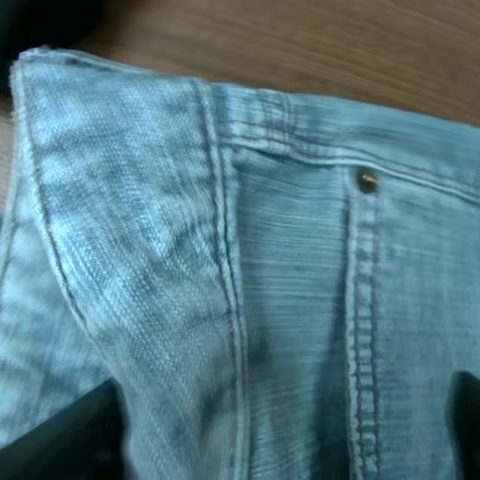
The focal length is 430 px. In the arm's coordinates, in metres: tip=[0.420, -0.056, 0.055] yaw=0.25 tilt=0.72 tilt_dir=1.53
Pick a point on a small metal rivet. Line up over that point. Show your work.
Small metal rivet: at (368, 179)
Going straight down, the gripper lands at: (253, 374)
Offset right in the picture ≈ 0.045 m
Offset up in the picture ≈ 0.077 m
Picture right, in the arm's axes = (cos(yaw), sin(yaw)) = (cos(0.25), sin(0.25)) = (0.969, 0.247)
Picture up, in the arm's axes = (-sin(yaw), cos(yaw)) = (-0.247, 0.969)
Move = offset right · picture right + offset up · picture up = 0.045 · (0.969, 0.247) + 0.077 · (-0.247, 0.969) = (0.025, 0.086) m
Goal = tip + move = (0.420, -0.056) + (0.025, 0.086) = (0.445, 0.030) m
Length of the move = √(0.025² + 0.086²) = 0.090 m
Lined up already (within 0.02 m)? 0.090 ≥ 0.02, so no
